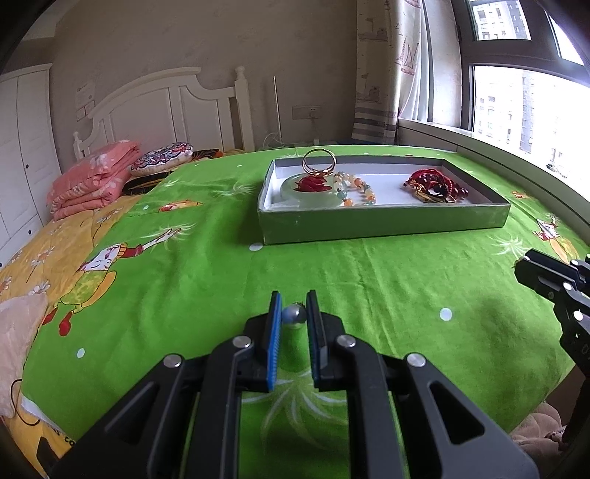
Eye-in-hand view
### Which sits in front relative to the camera, the patterned cushion near [162, 162] or the green cartoon bedspread near [184, 276]?
The green cartoon bedspread is closer to the camera.

### Which sits in front relative to the camera, the spot at pixel [253, 75] or the spot at pixel [256, 328]?
The spot at pixel [256, 328] is closer to the camera.

### Which sits in front relative to the camera, the spot at pixel [458, 351] or the white headboard near [166, 107]?
The spot at pixel [458, 351] is closer to the camera.

### Which sits in front relative to the camera, the grey open box near [384, 228] or the grey pearl near [294, 316]?
The grey pearl is closer to the camera.

### Which sits in front relative to the camera, the spot at pixel [185, 129] or the spot at pixel [306, 62]?
The spot at pixel [306, 62] is closer to the camera.

### What distance separates the spot at pixel [261, 70] from the camera?
Around 109 centimeters.

### What distance is the spot at pixel [274, 53] from the camera at?
I'd estimate 103 centimeters.

